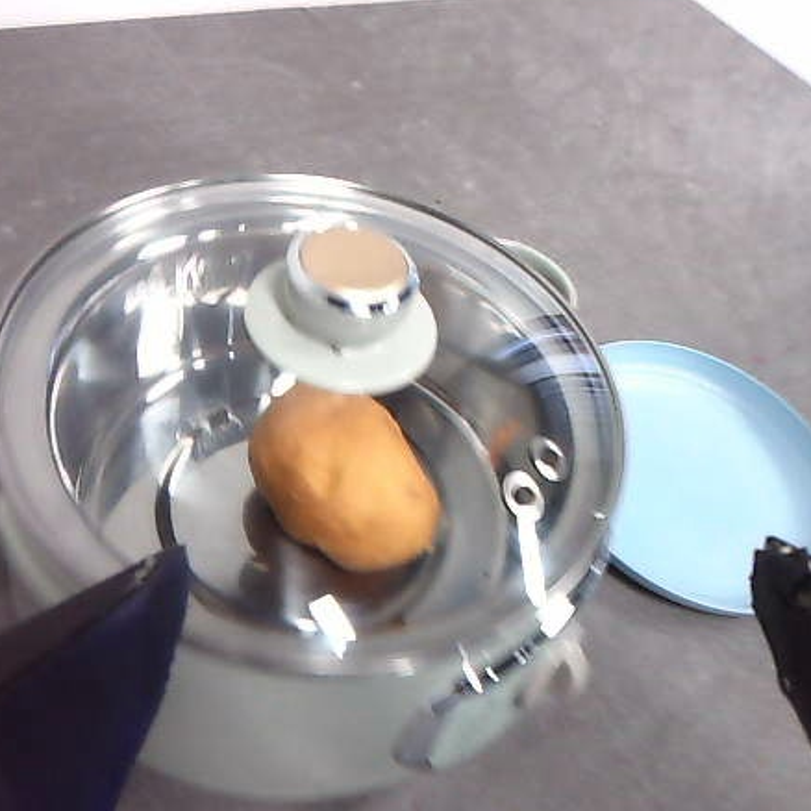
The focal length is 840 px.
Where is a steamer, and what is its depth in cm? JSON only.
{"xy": [278, 511], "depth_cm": 37.1}
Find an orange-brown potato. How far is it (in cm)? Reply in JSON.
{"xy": [345, 478], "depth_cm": 34.8}
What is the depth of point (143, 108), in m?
0.64
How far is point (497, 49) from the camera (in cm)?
85.6
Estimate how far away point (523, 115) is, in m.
0.78
